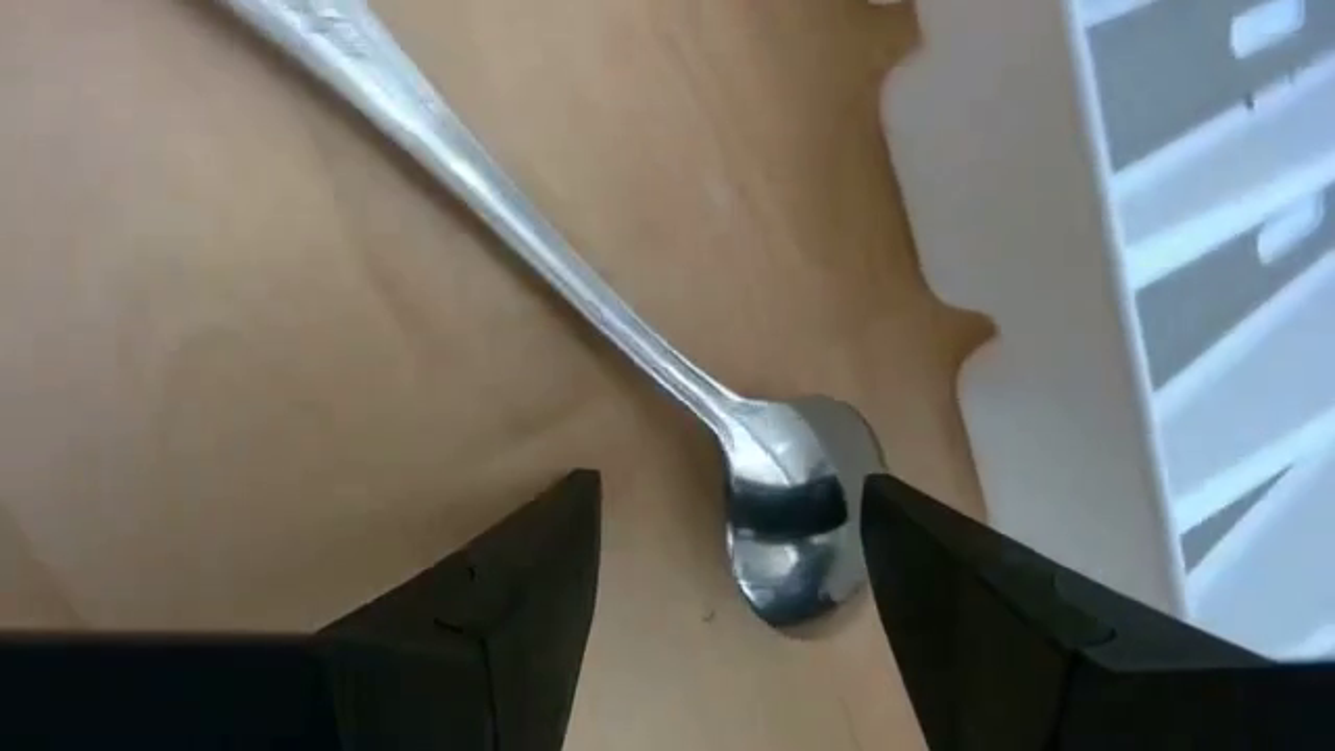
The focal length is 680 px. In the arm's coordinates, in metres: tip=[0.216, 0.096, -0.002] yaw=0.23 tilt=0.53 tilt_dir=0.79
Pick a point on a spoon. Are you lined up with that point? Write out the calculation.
Spoon: pixel (783, 512)
Where the gripper would land: (714, 484)
Error right in the image ≈ 0.012 m
Error up in the image ≈ -0.006 m
Image right, in the arm's axes = (cos(yaw), sin(yaw)) = (cos(0.23), sin(0.23)) = (0.974, 0.228)
Image up, in the arm's axes = (-sin(yaw), cos(yaw)) = (-0.228, 0.974)
Move = error right × image right + error up × image up = 0.012 × (0.974, 0.228) + (-0.006) × (-0.228, 0.974) = (0.013, -0.003) m
Target = tip + move = (0.216, 0.096) + (0.013, -0.003) = (0.229, 0.093) m
Length of the move = √(0.013² + (-0.003)²) = 0.013 m
Lined up (within 0.02 m)? 0.013 < 0.02, so yes
